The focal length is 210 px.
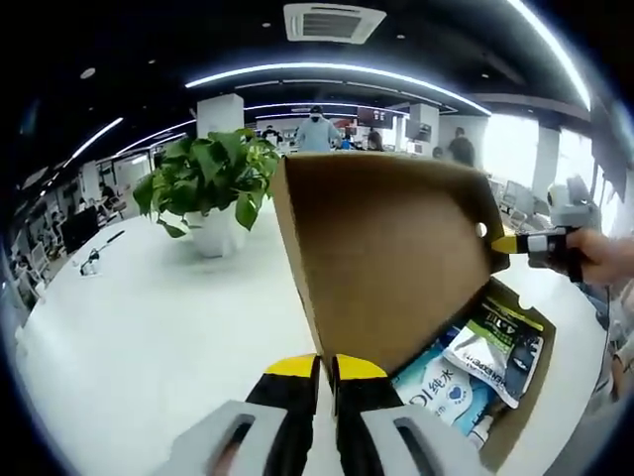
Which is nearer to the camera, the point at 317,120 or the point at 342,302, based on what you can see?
the point at 342,302

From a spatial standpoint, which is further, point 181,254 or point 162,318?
point 181,254

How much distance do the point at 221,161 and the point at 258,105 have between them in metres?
6.116

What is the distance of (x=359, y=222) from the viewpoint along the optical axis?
0.160m

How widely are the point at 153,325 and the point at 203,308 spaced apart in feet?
0.368

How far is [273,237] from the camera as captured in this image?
54.2 cm

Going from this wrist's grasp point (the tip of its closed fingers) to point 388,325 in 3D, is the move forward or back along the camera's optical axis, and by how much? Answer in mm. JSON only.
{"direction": "forward", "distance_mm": 36}

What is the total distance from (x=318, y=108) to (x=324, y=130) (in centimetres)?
35.3

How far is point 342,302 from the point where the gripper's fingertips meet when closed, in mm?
34

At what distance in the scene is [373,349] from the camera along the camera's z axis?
0.154 meters

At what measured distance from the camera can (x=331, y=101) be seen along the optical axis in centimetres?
468.3

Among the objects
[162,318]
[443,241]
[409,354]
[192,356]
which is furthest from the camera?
[162,318]

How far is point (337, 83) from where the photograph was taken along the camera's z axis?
3.583 metres

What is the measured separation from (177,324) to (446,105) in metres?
6.076

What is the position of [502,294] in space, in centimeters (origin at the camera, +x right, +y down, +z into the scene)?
(27.0, 5.4, 23.2)

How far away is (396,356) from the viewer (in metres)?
0.164

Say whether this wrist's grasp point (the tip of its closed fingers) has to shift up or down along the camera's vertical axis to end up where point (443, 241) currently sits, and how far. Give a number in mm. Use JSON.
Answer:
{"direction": "up", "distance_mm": 70}

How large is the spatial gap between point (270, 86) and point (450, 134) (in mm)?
4616

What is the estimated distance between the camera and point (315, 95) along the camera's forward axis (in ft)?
14.206

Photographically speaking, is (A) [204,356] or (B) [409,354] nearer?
(B) [409,354]

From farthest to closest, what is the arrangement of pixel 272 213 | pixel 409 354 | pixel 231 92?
pixel 231 92 → pixel 272 213 → pixel 409 354

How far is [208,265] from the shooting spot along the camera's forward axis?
0.427 m

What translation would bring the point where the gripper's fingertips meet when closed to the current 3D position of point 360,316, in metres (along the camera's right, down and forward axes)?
(0.028, -0.006, 0.028)

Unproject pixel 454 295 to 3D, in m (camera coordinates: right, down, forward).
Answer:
(0.149, 0.043, 0.209)

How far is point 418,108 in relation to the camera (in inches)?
154.66

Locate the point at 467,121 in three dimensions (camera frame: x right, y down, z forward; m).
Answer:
(3.512, -3.419, 3.469)

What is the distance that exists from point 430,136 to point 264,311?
3.720 m
